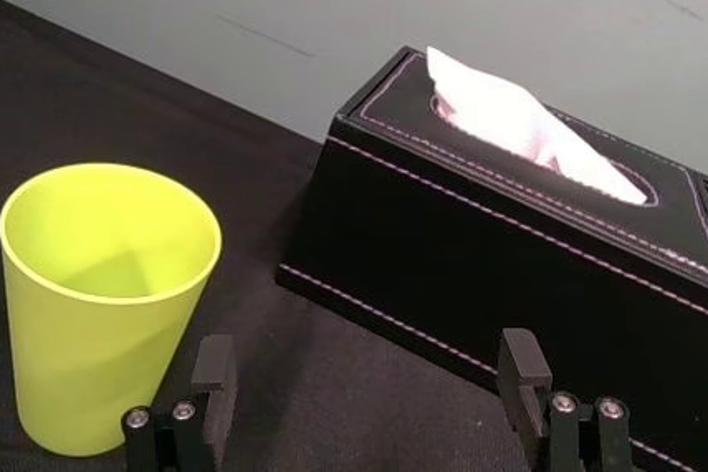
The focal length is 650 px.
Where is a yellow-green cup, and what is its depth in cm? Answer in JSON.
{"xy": [111, 245], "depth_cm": 22.7}
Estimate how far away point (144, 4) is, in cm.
74.8
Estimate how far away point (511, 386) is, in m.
0.16
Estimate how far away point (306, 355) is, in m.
0.28
